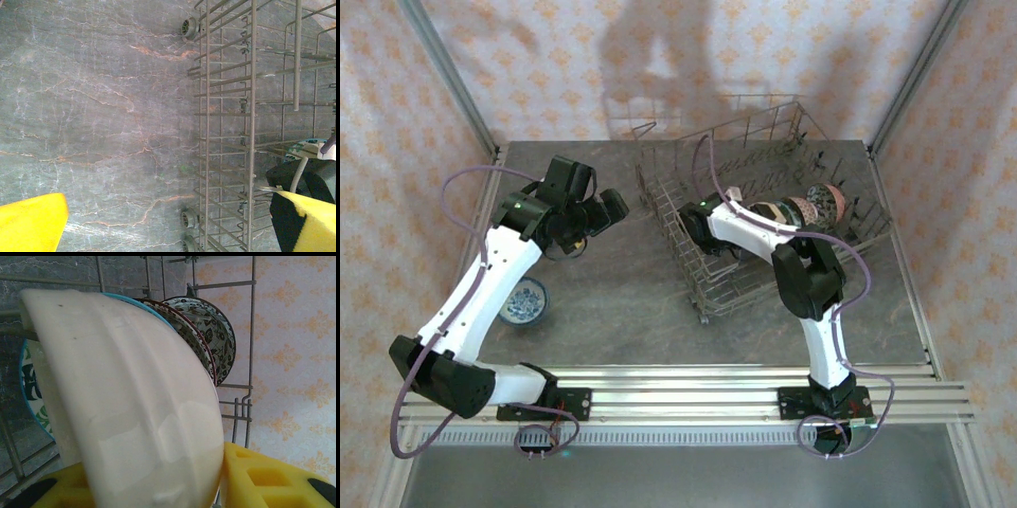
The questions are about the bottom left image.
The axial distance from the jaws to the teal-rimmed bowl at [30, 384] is 3 in.
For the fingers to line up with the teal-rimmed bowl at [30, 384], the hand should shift 4 in to the left.
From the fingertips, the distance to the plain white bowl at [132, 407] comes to 2 in.
